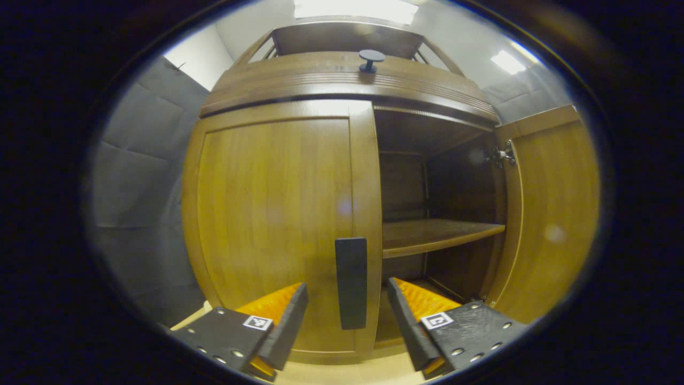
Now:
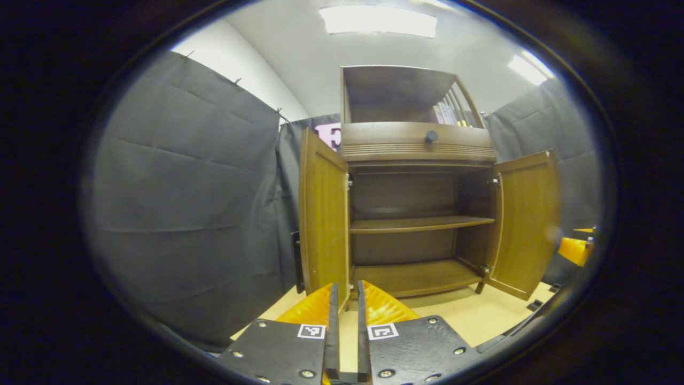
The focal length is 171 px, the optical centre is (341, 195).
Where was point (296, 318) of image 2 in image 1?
on the gripper
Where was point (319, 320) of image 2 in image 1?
on the gripper
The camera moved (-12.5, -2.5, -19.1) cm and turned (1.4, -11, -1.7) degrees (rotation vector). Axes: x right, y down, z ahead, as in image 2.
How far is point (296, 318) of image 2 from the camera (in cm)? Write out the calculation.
Same point in image 1: it moves with the camera, so can't triangulate
Depth ≈ 7.5 cm
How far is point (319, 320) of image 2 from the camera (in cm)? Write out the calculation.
Same point in image 1: it moves with the camera, so can't triangulate
Depth ≈ 7.7 cm
